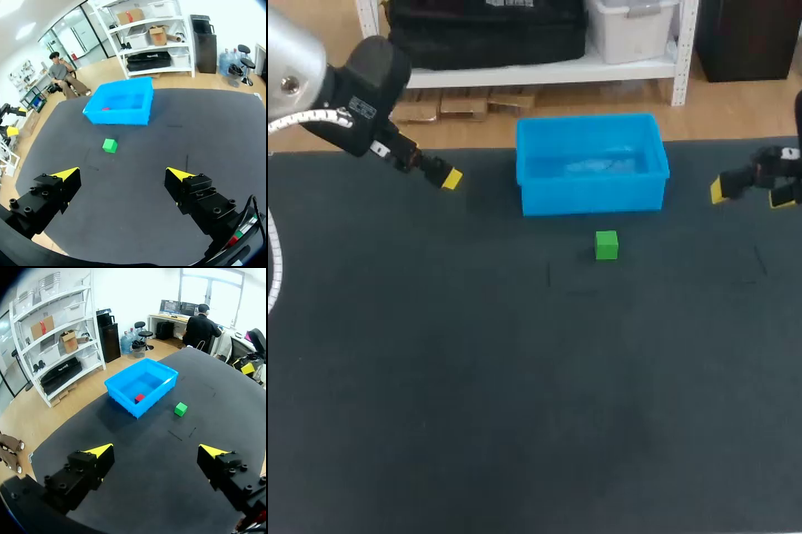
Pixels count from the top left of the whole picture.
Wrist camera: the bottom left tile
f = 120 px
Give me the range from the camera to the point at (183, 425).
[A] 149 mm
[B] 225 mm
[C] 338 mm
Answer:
[C] 338 mm
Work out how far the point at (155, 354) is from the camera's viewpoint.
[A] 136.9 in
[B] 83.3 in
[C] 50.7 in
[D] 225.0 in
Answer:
[B] 83.3 in
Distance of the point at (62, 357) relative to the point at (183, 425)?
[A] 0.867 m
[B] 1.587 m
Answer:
[B] 1.587 m
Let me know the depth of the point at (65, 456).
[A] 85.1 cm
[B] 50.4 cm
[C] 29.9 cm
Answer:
[C] 29.9 cm
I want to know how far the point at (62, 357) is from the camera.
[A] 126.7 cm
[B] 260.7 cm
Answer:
[A] 126.7 cm
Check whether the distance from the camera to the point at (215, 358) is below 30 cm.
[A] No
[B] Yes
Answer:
[A] No
